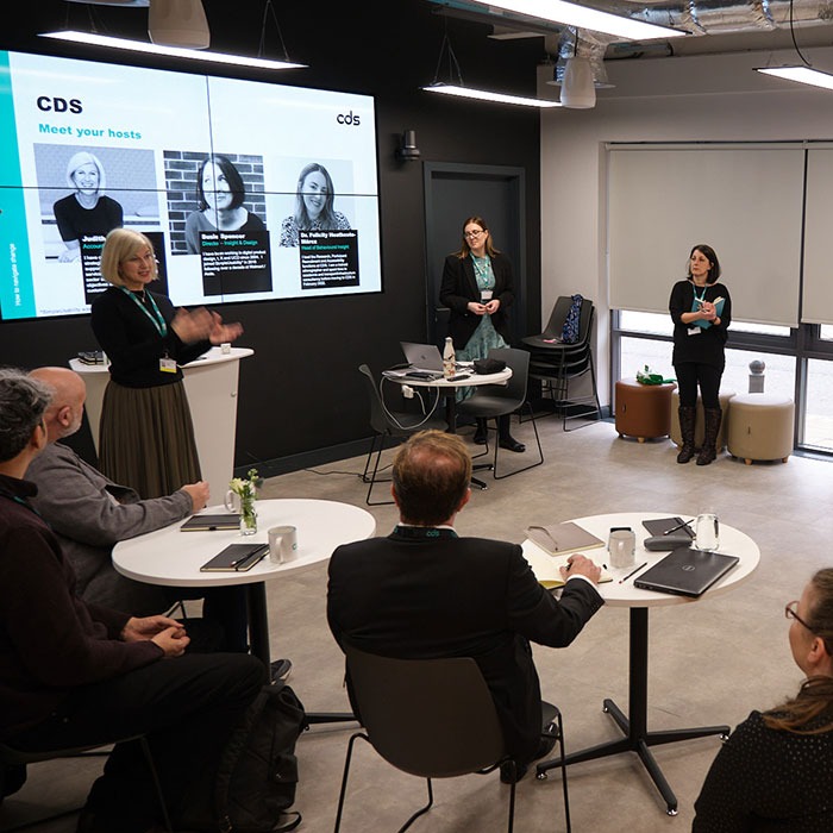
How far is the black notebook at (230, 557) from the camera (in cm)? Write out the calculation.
Endpoints: (200, 571), (268, 544)
Physical span ≈ 22.5 cm
Span in the image = √((268 − 200)² + (571 − 544)²) = 73 px
Focal length ≈ 990 px
Distance = focal length × physical span / span in the image = 990 × 22.5 / 73 = 305.1 cm
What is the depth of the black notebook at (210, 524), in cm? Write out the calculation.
Endpoints: (181, 525), (240, 522)
Physical span ≈ 20.4 cm
Span in the image = √((240 − 181)² + (525 − 522)²) = 59 px
Distance = focal length × physical span / span in the image = 990 × 20.4 / 59 = 342.3 cm
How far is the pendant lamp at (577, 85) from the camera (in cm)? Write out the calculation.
Endpoints: (577, 55), (577, 109)
Physical span ≈ 36.1 cm
Span in the image = 109 − 55 = 54 px
Distance = focal length × physical span / span in the image = 990 × 36.1 / 54 = 661.8 cm
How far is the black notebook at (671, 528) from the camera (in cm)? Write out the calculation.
Endpoints: (643, 526), (690, 526)
Physical span ≈ 15.6 cm
Span in the image = 690 − 643 = 47 px
Distance = focal length × physical span / span in the image = 990 × 15.6 / 47 = 328.6 cm
